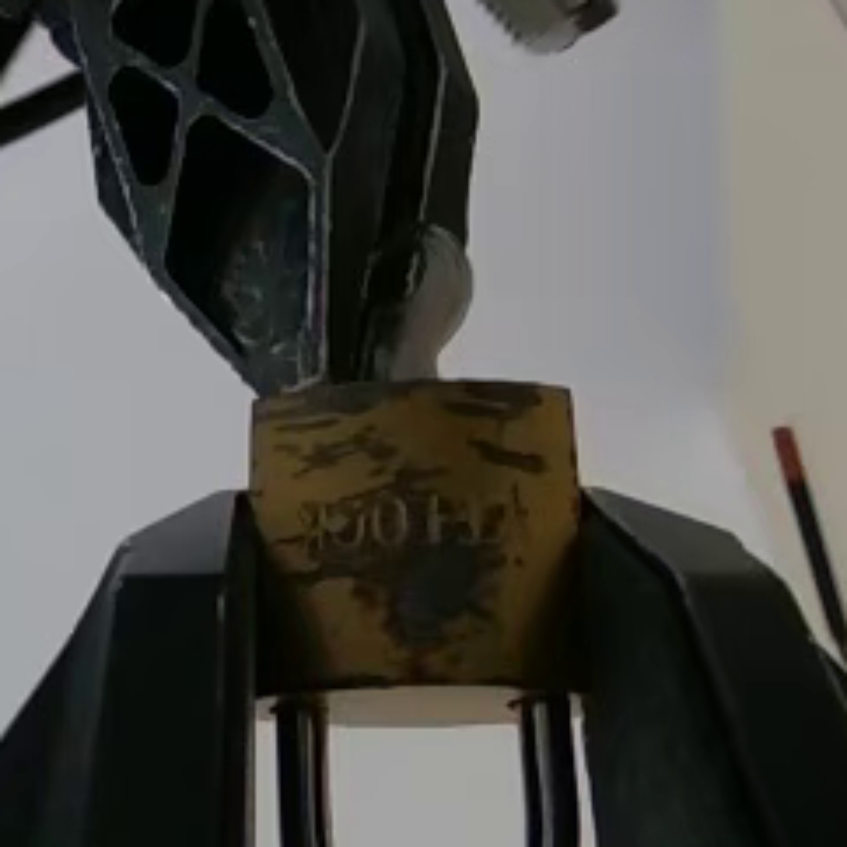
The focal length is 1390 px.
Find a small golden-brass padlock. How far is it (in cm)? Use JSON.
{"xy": [411, 502], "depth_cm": 9.5}
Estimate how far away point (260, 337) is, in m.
0.108
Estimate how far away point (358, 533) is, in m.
0.094
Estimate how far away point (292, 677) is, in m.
0.091
